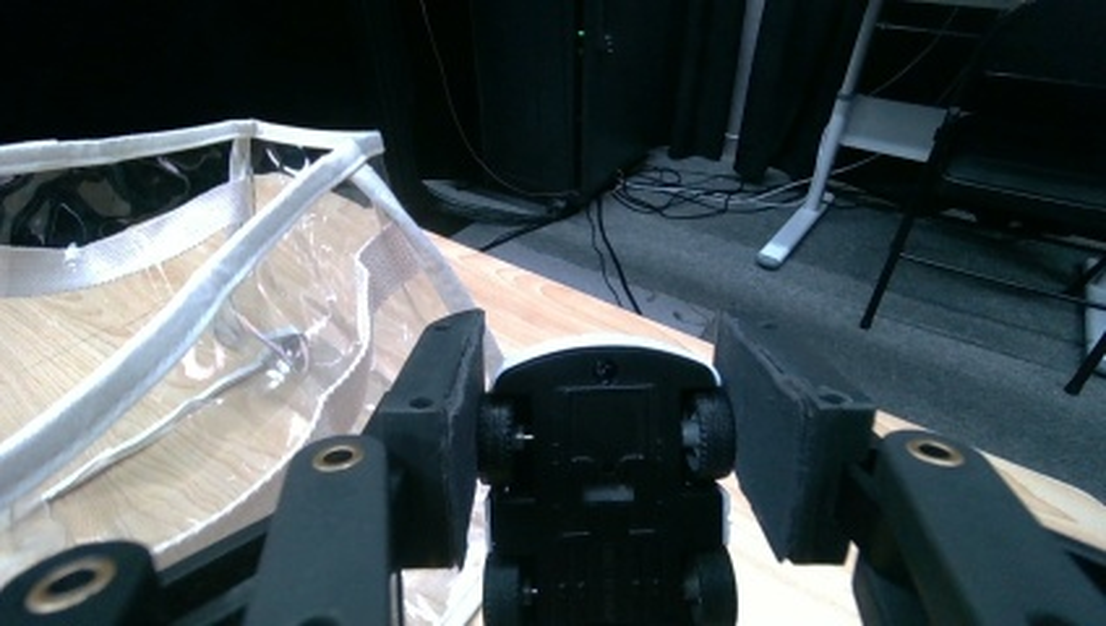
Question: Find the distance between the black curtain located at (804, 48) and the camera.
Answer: 166.7 centimetres

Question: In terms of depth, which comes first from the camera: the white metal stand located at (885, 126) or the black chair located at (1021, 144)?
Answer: the black chair

